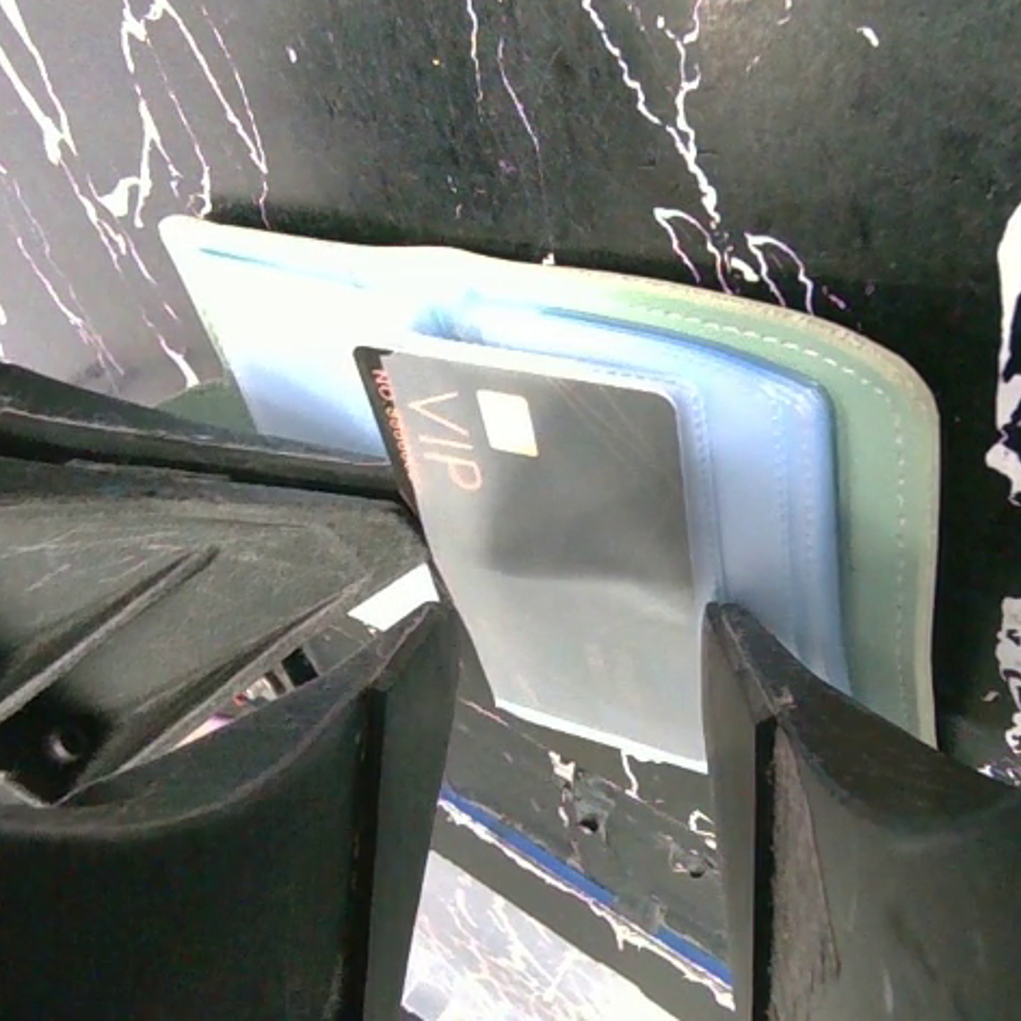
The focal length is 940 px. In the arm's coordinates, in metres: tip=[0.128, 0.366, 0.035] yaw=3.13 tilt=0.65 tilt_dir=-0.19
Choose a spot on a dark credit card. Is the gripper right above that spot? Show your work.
Dark credit card: at (569, 505)
Going straight down, the gripper lands at: (603, 592)
Gap right in the image: about -0.005 m
Gap up in the image: about 0.017 m
Image right, in the arm's axes = (cos(yaw), sin(yaw)) = (cos(3.13), sin(3.13)) = (-1.000, 0.012)
Image up, in the arm's axes = (-sin(yaw), cos(yaw)) = (-0.012, -1.000)
Move = gap right * image right + gap up * image up = -0.005 * (-1.000, 0.012) + 0.017 * (-0.012, -1.000) = (0.005, -0.017) m
New position = tip + move = (0.128, 0.366) + (0.005, -0.017) = (0.133, 0.349) m
Length of the move = sqrt(0.005^2 + (-0.017)^2) = 0.018 m
Lined up (within 0.02 m)? 0.018 < 0.02, so yes
